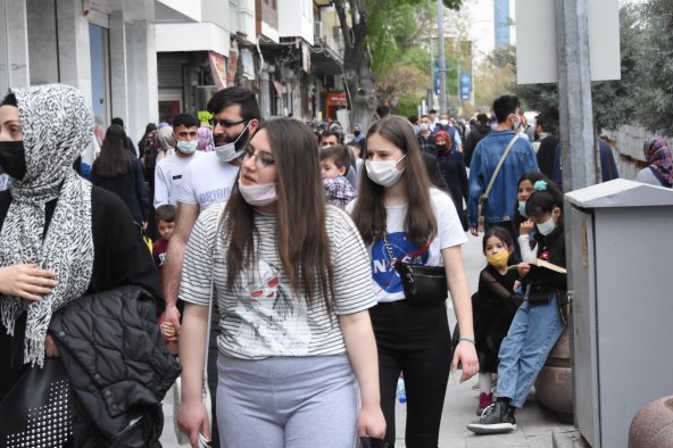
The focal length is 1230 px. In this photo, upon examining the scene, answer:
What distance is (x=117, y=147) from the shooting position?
1216 cm

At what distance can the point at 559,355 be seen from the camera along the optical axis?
7.56 meters

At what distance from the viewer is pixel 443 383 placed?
17.1ft

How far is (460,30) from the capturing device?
79.7 m

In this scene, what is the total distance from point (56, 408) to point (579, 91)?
3.20 meters

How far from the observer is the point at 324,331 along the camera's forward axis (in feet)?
12.5

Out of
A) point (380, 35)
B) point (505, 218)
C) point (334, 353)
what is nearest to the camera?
point (334, 353)

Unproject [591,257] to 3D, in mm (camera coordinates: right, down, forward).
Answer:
(1122, 147, 5408)

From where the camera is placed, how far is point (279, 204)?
3814 millimetres

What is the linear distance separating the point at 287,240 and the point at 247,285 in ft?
0.63

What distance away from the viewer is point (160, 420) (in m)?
3.91

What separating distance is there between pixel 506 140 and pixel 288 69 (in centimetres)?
3638

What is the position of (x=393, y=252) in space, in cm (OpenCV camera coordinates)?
(24, 12, 518)

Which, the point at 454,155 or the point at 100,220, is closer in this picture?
the point at 100,220

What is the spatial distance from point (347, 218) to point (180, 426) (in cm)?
88

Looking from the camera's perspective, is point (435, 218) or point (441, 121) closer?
point (435, 218)

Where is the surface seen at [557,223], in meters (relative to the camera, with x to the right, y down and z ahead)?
(1.41, 0.00, 7.85)

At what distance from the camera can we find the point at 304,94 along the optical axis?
54.1m

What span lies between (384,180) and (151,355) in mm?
1741

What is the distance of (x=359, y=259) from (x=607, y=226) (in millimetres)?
1830

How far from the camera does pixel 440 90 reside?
42.0m

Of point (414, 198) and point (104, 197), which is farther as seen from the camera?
point (414, 198)

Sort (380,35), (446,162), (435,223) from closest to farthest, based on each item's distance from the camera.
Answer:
(435,223)
(446,162)
(380,35)
